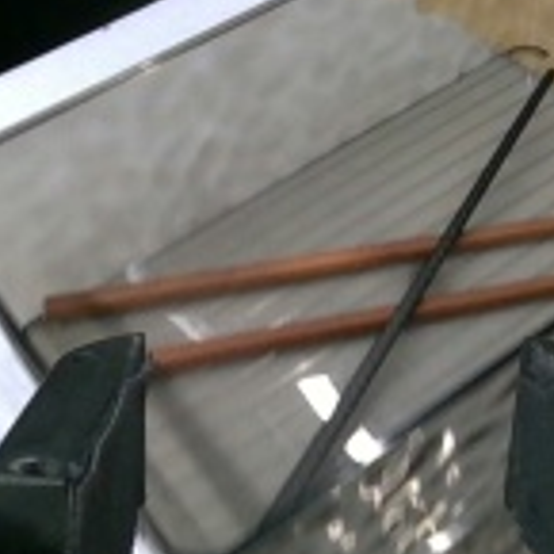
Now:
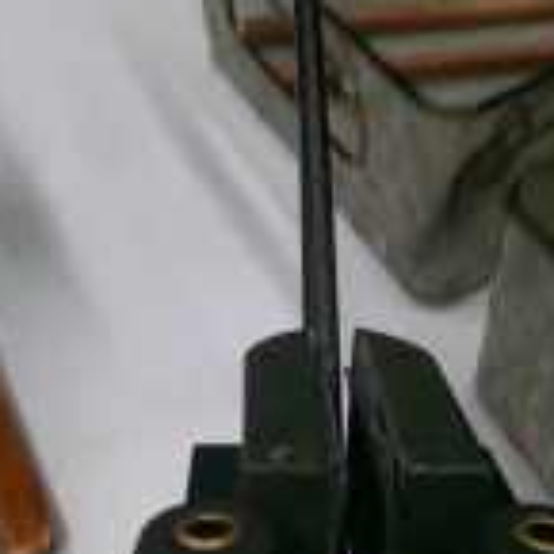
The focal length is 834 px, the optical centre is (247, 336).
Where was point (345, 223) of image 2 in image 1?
out of view
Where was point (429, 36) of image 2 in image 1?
[247, 299]
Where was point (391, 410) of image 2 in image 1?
on the gripper
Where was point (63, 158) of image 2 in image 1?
out of view
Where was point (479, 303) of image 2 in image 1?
out of view
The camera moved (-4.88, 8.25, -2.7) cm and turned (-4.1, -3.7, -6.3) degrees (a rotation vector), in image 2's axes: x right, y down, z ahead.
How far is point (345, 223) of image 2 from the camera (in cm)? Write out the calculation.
In image 1: out of view, so can't triangulate
Estimated depth ≈ 27.1 cm
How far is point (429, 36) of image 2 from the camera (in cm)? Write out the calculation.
In image 1: (247, 299)
Lens distortion: small
Corrected for the turn = (247, 299) rotated by (4.1, 3.7, 6.3) degrees = (308, 242)
Disparity in y = 242 − 36 = 206 px
Pixels from centre = 242 − 336 = -94 px
Depth = (focal length × move down − pixels from centre × move ahead) / disparity = (834 × 8.25 − (-94) × (-2.7)) / 206 = (6880.5 − 253.8) / 206 = 6626.7 / 206 = 32.2 cm
